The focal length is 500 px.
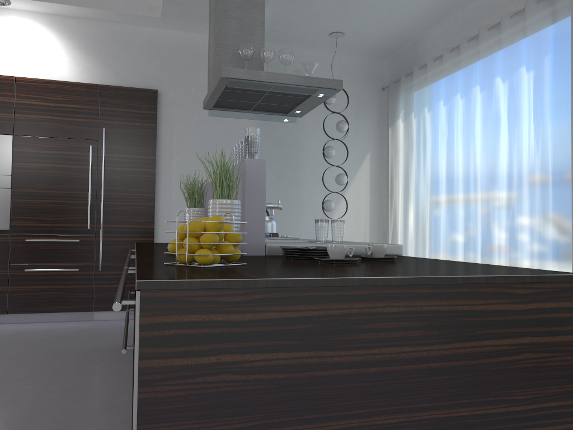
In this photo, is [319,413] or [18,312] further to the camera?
[18,312]

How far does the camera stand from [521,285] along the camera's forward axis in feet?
4.57

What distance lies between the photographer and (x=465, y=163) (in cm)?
538

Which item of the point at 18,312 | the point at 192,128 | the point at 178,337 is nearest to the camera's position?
the point at 178,337

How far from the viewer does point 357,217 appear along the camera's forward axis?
23.3 feet

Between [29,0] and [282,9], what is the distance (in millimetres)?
2612

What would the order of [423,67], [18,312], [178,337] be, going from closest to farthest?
[178,337], [18,312], [423,67]

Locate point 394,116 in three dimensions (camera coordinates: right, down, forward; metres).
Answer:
(1.51, -1.37, 6.93)

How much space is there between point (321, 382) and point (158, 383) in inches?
15.2

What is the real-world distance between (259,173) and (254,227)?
25 centimetres

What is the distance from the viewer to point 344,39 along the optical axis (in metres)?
6.52

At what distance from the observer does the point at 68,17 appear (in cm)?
525

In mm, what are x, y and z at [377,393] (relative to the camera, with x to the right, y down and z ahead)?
(230, 452, 1255)

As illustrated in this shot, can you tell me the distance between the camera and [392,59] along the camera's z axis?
23.6 ft

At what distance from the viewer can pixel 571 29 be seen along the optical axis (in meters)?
4.03

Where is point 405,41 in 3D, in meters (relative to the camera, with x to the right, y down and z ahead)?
(1.58, -2.29, 6.55)

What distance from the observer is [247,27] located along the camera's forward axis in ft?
12.4

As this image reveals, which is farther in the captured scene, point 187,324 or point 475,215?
point 475,215

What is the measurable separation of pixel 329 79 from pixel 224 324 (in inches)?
112

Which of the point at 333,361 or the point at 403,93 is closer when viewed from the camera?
the point at 333,361

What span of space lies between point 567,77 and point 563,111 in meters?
0.28

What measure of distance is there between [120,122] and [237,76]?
2.34 metres

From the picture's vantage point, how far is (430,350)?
1303mm
